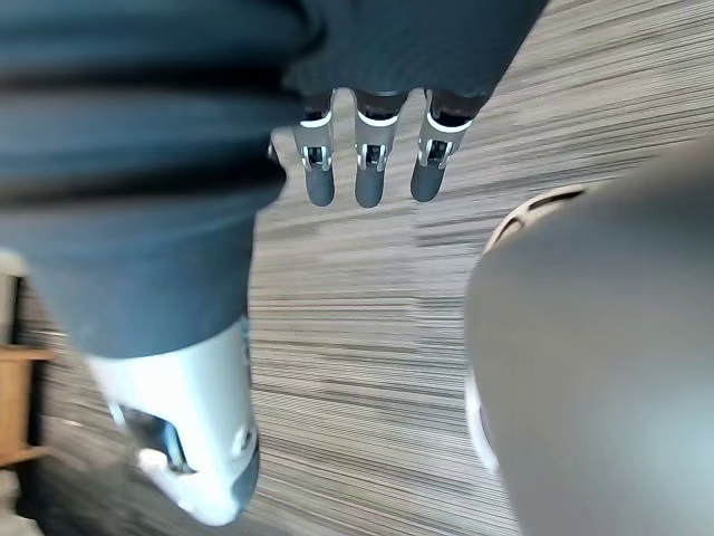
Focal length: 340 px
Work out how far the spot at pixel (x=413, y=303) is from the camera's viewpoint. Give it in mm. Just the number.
639
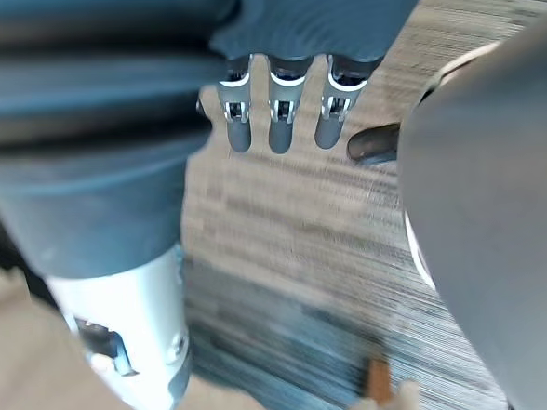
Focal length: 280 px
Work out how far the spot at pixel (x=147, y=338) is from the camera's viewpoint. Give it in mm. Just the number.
80
